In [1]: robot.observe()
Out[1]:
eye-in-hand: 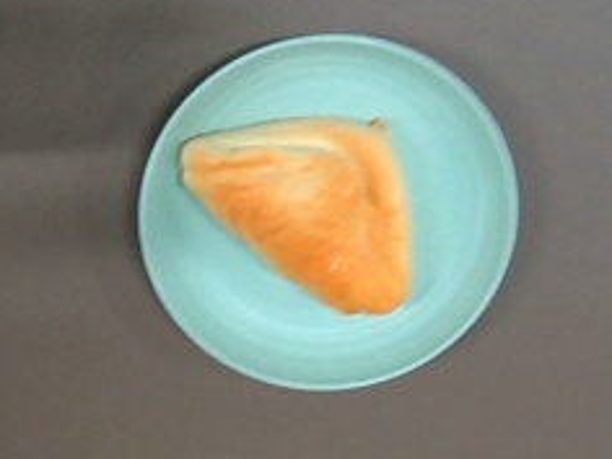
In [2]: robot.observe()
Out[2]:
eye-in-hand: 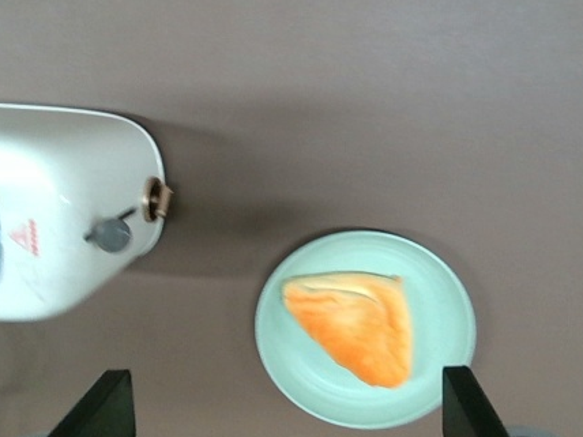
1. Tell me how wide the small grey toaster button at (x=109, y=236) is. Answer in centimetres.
2.5 centimeters
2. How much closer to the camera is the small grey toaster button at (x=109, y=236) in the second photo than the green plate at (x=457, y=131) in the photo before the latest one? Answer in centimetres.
18.0 centimeters
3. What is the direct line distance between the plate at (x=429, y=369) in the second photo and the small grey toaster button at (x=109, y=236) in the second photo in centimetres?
32.0 centimeters
